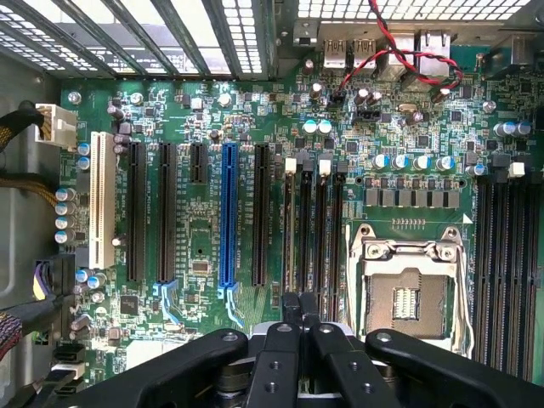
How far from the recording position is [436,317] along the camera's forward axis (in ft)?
0.705

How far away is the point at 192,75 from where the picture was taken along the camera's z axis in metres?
0.213

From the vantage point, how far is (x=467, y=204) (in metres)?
0.215

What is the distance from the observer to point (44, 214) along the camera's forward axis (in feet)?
0.704

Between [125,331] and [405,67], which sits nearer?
[405,67]

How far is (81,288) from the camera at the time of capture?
212mm

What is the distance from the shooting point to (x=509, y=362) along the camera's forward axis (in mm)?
213

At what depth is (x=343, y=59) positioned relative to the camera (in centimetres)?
19.9

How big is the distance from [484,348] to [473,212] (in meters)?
0.088

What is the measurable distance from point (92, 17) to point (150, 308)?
16.9 cm

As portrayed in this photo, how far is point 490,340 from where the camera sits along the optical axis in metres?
0.214

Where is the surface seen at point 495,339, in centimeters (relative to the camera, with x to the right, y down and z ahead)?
(14.5, 8.5, 21.4)

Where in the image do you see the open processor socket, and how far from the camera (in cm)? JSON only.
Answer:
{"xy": [409, 292], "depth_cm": 21.5}

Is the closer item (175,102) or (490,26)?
(490,26)

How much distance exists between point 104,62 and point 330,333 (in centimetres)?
19.6

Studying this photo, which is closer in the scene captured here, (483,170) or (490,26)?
(490,26)

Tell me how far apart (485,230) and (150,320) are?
226 millimetres

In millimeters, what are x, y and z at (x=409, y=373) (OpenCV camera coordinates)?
(40, 48, 95)
